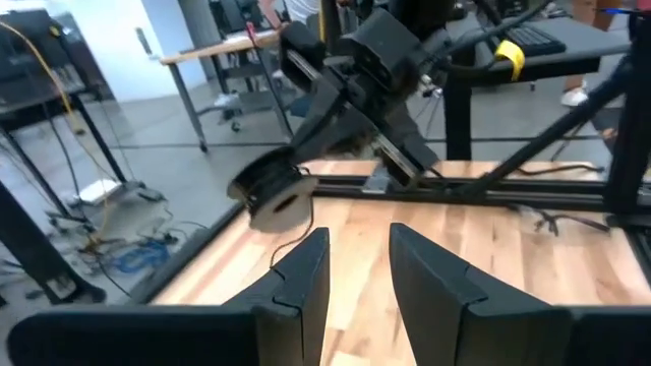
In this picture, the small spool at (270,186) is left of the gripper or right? My answer: left.
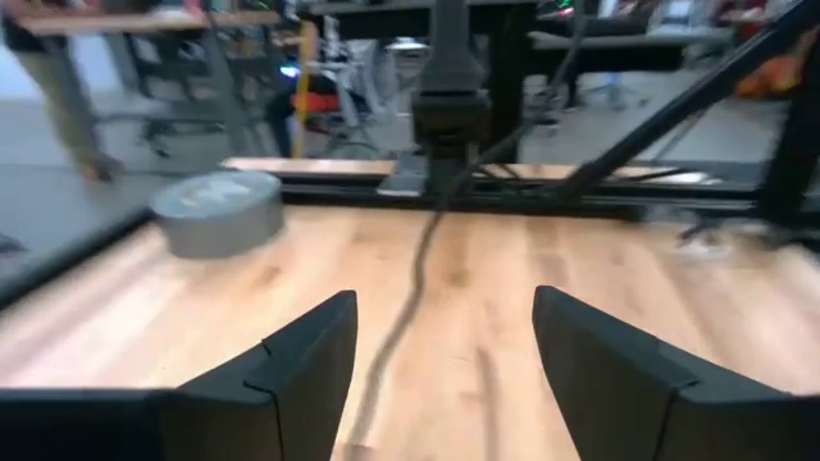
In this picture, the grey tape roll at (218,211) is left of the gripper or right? My answer: left.
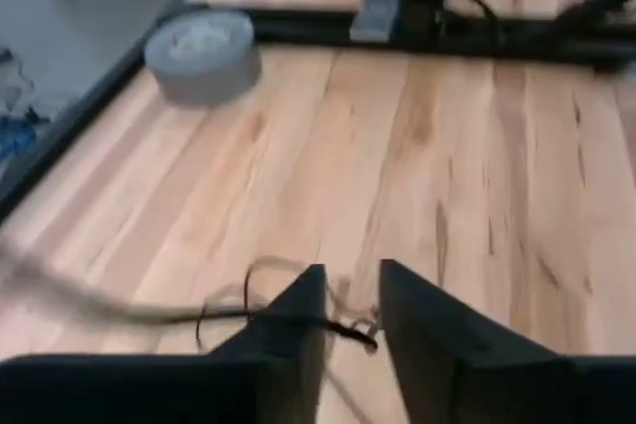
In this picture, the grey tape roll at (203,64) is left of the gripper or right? My answer: left.
